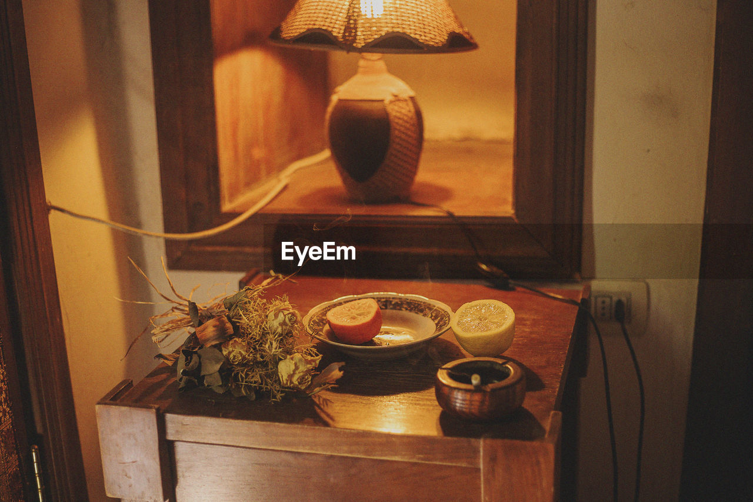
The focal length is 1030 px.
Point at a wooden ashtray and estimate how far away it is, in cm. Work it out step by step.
Pixel: (480, 387)
Opposite edges: (433, 387), (525, 386)
Size in pixels = √((525 - 433)² + (387 - 386)²) = 92 px
Real size ≈ 9.7 cm
Depth = focal length × real size / size in pixels = 1030 × 9.7 / 92 = 108.6 cm
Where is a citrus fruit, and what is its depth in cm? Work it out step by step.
Pixel: (484, 327)
Opposite edges: (450, 323), (514, 330)
Size in pixels = √((514 - 450)² + (330 - 323)²) = 64 px
Real size ≈ 7.7 cm
Depth = focal length × real size / size in pixels = 1030 × 7.7 / 64 = 123.9 cm
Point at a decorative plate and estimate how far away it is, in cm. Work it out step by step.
Pixel: (395, 324)
Opposite edges: (306, 330), (448, 321)
Size in pixels = √((448 - 306)² + (330 - 321)²) = 142 px
Real size ≈ 18.1 cm
Depth = focal length × real size / size in pixels = 1030 × 18.1 / 142 = 131.3 cm
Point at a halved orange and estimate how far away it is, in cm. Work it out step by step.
Pixel: (355, 320)
Opposite edges: (330, 326), (381, 315)
Size in pixels = √((381 - 330)² + (326 - 315)²) = 52 px
Real size ≈ 6.4 cm
Depth = focal length × real size / size in pixels = 1030 × 6.4 / 52 = 126.8 cm
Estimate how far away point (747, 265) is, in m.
1.48
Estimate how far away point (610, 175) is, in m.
1.53
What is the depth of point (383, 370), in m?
1.23
